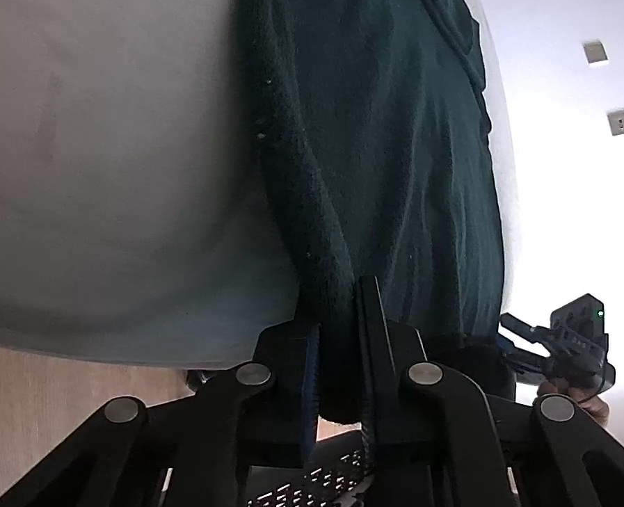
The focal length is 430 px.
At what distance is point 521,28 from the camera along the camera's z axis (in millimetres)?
1794

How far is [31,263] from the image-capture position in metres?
0.087

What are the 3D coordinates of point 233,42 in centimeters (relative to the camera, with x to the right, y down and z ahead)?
(-3.1, -7.8, 14.6)

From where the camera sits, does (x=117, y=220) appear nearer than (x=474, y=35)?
Yes

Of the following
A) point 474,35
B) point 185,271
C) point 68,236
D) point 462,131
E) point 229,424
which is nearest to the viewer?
point 229,424

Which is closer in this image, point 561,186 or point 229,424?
point 229,424

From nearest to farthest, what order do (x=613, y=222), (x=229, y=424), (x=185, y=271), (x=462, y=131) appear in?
(x=229, y=424), (x=185, y=271), (x=462, y=131), (x=613, y=222)

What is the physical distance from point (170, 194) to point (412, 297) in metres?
0.186

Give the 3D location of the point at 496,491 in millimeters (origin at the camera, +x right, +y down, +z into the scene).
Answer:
(26, 37, 53)

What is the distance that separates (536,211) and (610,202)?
357 millimetres

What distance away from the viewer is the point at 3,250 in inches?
3.16

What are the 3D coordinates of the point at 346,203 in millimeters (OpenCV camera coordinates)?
(16, -24, 206)

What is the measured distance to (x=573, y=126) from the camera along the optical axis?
164.1 cm

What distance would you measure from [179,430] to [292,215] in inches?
3.02

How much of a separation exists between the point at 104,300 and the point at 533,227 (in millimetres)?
1954

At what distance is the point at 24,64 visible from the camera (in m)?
0.080

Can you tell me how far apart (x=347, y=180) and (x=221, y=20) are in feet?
0.327

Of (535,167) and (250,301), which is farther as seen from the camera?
(535,167)

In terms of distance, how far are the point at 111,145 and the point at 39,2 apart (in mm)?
45

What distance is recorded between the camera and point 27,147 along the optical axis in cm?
8.4

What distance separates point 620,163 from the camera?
4.943 ft

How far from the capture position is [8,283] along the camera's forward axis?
8.1 centimetres

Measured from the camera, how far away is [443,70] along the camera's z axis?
0.421m
